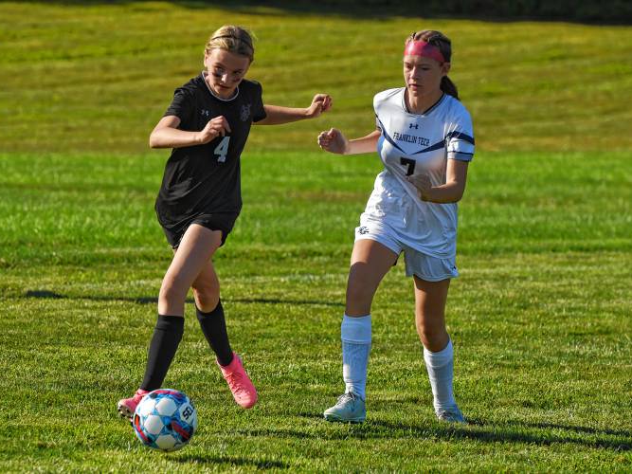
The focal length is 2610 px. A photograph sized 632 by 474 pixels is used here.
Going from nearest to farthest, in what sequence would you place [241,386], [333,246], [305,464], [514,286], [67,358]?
[305,464] < [241,386] < [67,358] < [514,286] < [333,246]

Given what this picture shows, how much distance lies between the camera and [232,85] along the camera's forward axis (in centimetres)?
1464

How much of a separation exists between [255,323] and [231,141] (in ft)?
24.0

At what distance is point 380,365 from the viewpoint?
60.9ft

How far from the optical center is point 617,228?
129 feet

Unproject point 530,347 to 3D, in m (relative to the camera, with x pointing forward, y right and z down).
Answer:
(20.49, 1.68, 0.87)

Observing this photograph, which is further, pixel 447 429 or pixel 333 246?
pixel 333 246

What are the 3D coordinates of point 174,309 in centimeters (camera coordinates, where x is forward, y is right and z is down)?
(1431, -77, 40)

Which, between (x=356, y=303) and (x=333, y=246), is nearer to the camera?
(x=356, y=303)

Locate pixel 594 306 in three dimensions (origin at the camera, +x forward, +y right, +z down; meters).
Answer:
(24.98, 2.66, 0.67)

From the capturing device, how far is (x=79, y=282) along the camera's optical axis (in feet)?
87.6

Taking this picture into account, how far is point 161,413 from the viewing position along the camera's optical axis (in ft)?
41.5

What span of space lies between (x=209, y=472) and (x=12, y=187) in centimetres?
3705

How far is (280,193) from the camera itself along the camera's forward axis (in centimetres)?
4856

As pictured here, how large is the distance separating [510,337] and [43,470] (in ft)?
32.6

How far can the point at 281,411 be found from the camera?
49.7 ft

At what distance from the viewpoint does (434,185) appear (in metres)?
14.8

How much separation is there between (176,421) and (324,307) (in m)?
11.6

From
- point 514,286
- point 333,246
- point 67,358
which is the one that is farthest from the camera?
point 333,246

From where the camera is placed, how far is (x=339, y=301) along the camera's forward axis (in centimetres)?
2511

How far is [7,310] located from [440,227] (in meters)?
8.26

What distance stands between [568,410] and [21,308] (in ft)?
26.0
